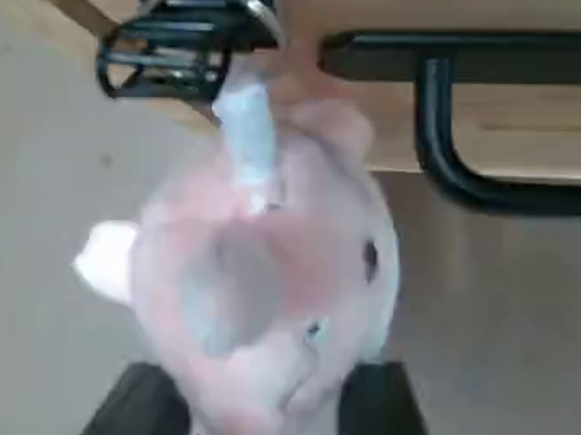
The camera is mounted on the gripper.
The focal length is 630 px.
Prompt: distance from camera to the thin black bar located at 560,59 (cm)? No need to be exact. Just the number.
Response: 12

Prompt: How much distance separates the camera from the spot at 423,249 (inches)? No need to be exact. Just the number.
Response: 15

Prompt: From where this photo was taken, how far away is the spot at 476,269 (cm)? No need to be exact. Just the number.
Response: 37

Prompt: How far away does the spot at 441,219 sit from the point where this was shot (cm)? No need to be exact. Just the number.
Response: 37

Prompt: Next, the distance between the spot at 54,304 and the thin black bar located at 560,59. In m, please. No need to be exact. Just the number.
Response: 0.35

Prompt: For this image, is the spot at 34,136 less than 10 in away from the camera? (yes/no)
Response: no

